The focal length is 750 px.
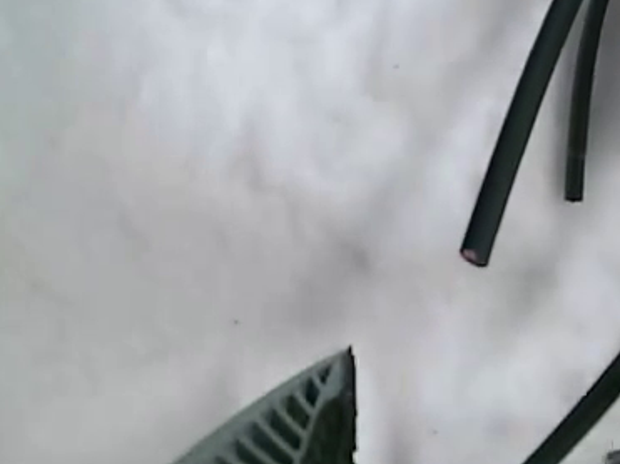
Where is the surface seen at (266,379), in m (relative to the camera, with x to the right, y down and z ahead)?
(-0.009, 0.032, 0.164)

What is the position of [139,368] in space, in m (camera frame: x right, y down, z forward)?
(-0.037, 0.030, 0.170)

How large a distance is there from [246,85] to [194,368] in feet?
0.203

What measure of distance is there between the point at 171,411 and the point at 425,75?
0.297 feet

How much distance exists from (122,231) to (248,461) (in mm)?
84

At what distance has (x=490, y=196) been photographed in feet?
0.356

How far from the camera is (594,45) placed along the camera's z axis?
14.6cm

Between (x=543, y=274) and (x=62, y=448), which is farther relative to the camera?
(x=62, y=448)

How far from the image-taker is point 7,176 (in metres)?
0.175

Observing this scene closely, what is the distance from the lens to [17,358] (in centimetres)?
17.5

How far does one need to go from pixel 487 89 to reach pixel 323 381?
0.074 m

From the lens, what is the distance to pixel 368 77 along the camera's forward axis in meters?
0.159

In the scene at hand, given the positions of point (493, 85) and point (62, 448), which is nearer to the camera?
point (493, 85)

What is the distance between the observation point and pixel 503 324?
0.504 ft

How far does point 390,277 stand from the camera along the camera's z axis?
0.519 ft

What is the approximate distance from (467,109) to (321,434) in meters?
0.080

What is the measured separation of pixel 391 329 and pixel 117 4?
3.60 inches

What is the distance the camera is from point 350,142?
16.0 centimetres

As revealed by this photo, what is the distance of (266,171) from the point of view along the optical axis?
16.3 cm

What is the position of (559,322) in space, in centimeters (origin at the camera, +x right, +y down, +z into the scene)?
(5.1, 1.9, 15.1)
